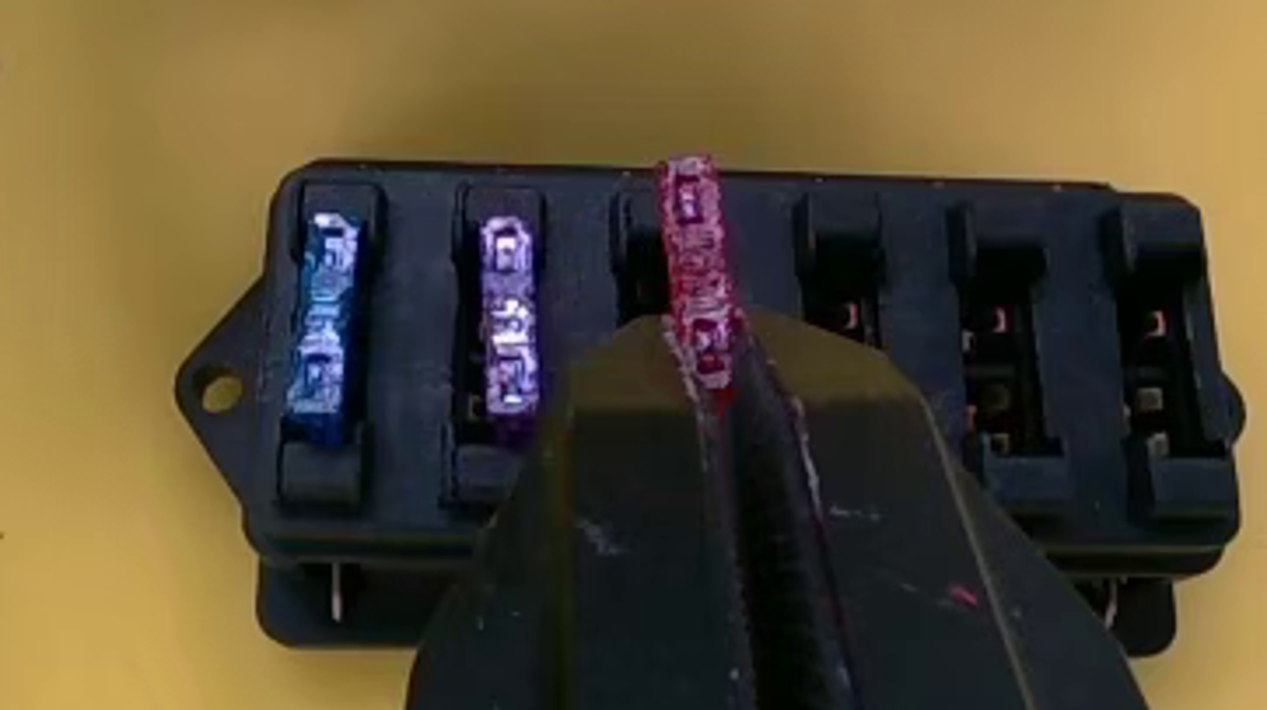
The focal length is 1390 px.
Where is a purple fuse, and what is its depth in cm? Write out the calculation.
Position in the image: (509, 257)
Endpoints: (506, 218), (513, 438)
Span in pixels = sqrt((513 - 506)^2 + (438 - 218)^2) = 220 px
True span: about 2.0 cm
Distance = focal length * true span / span in pixels = 1390 * 2.0 / 220 = 12.6 cm
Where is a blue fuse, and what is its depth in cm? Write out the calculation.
Position in the image: (323, 337)
Endpoints: (312, 444), (336, 214)
Span in pixels = sqrt((336 - 312)^2 + (444 - 214)^2) = 231 px
True span: about 2.1 cm
Distance = focal length * true span / span in pixels = 1390 * 2.1 / 231 = 12.6 cm
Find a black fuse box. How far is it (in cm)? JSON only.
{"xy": [1048, 309], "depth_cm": 13.0}
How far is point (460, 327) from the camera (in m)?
0.13
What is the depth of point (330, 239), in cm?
12.7
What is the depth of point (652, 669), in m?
0.06
